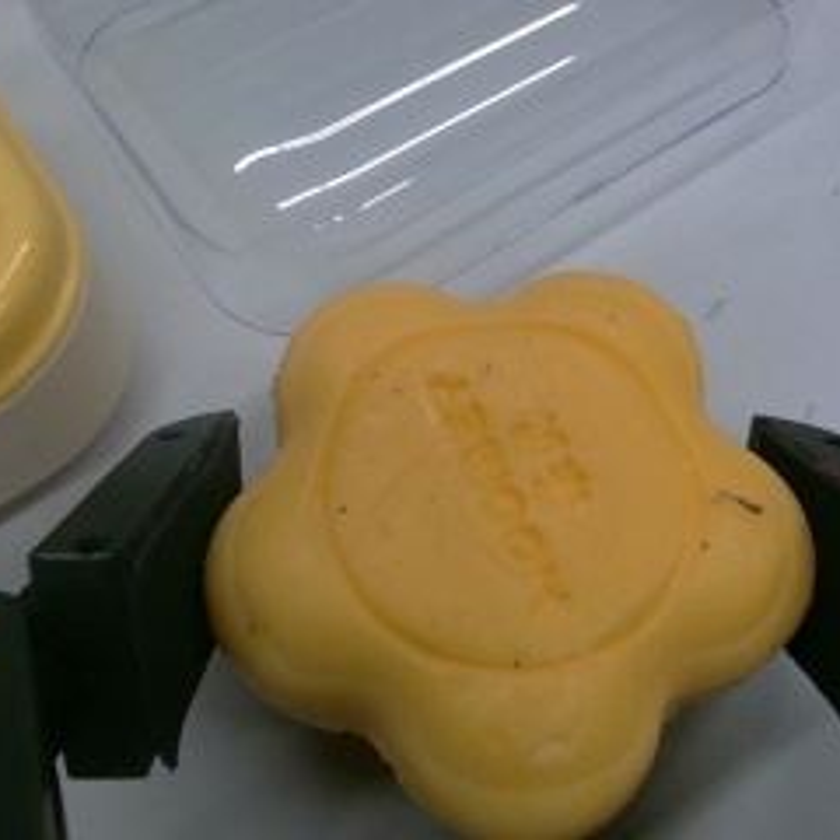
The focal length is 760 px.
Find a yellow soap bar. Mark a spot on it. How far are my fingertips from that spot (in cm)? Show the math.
Where the fingertips would meet: pixel (481, 471), depth ≈ 11.4 cm
Yellow soap bar: pixel (512, 554), depth ≈ 6.4 cm
Forward = object depth - fingertip depth = 6.4 - 11.4 = -5.0 cm
Right of the fingertips ≈ -0.2 cm
Down from the fingertips ≈ 0.4 cm
Total distance = √(forward² + right² + down²) = √((-5.0)² + (-0.2)² + 0.4²) = 5.0 cm
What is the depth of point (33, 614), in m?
0.064
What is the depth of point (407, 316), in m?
0.075
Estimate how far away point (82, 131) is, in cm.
14.3
